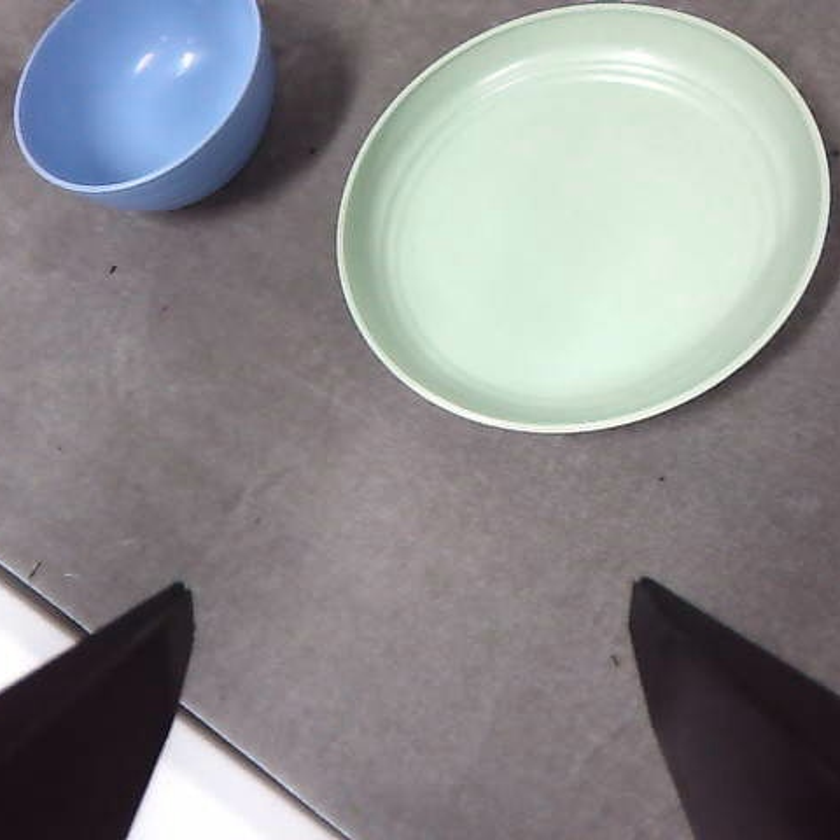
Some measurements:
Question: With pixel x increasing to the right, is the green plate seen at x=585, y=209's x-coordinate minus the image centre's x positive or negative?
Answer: positive

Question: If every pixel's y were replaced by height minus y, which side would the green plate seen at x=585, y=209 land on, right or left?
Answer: right

